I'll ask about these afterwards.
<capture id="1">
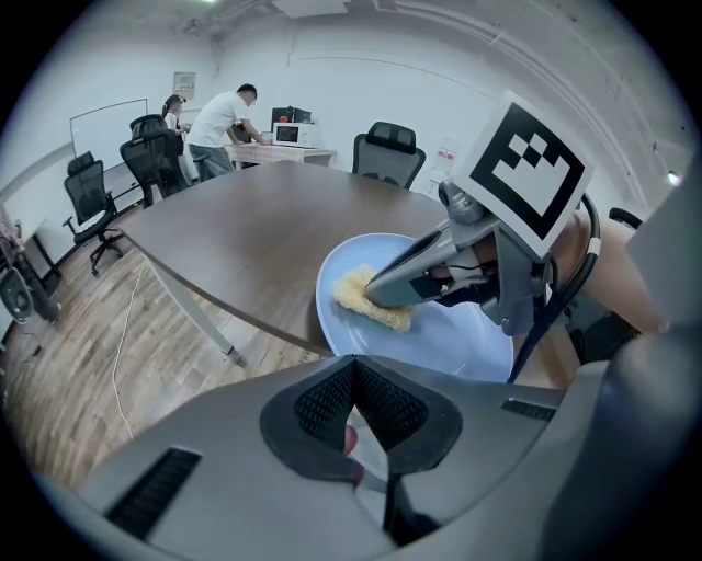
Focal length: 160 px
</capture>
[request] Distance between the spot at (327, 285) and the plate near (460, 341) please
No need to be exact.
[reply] about 18cm
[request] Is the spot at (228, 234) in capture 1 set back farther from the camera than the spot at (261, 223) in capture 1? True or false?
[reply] false
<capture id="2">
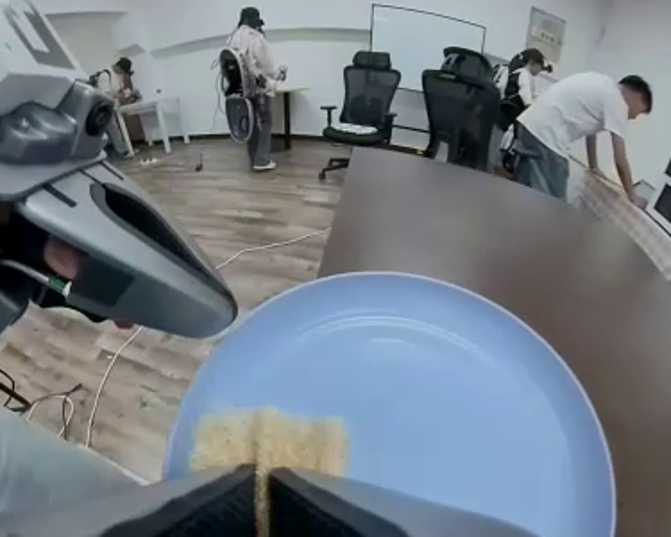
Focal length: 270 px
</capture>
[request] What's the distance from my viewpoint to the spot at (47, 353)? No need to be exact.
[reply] about 80cm
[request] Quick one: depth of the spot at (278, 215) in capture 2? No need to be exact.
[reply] about 204cm
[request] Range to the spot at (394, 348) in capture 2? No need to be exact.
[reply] about 18cm
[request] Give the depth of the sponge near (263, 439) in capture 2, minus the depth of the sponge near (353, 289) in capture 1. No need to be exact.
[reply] -7cm
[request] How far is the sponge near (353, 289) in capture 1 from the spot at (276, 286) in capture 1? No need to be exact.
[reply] about 9cm
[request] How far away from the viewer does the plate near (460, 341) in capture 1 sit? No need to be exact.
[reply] about 18cm
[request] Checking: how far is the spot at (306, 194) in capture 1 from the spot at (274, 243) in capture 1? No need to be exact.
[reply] about 25cm
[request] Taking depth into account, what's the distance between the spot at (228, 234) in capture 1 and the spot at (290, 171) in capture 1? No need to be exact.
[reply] about 51cm
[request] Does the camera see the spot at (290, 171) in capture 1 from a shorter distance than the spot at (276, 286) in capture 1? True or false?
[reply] false
